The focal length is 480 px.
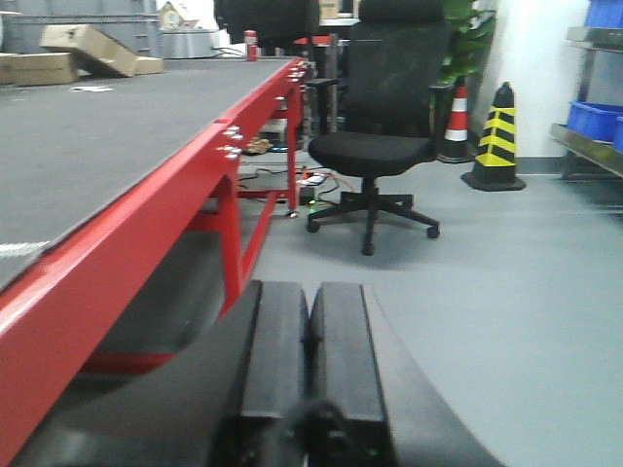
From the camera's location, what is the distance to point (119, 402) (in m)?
0.074

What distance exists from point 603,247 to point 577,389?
1.025 meters

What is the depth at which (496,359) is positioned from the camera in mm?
1463

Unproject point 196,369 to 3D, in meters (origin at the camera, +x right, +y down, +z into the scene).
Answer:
(-0.019, 0.028, 0.086)

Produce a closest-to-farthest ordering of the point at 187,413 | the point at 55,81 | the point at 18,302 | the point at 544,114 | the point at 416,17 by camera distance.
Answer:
the point at 187,413, the point at 18,302, the point at 55,81, the point at 416,17, the point at 544,114

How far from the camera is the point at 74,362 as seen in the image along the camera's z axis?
446 millimetres

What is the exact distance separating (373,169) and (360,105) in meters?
0.530

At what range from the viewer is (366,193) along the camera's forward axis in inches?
90.33

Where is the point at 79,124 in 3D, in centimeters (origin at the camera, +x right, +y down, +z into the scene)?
(-43.6, -17.2, 94.8)

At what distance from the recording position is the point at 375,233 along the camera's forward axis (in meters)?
2.357

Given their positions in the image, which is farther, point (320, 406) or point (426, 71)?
point (426, 71)

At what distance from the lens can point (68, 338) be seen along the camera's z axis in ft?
1.398

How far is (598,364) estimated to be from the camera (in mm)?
1430

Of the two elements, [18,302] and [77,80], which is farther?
[77,80]

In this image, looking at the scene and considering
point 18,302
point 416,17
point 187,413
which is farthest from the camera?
point 416,17

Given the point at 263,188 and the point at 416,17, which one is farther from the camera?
the point at 263,188

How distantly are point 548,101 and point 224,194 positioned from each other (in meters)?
2.555

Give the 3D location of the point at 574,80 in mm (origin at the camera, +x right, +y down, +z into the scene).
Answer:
(1599, -771, 2851)

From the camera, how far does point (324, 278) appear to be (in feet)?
6.408

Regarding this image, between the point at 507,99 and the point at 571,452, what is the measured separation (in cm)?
209.2

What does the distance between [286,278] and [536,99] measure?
201.6cm

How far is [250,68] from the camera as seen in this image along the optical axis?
2075 mm

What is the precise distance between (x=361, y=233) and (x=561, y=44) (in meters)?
1.685
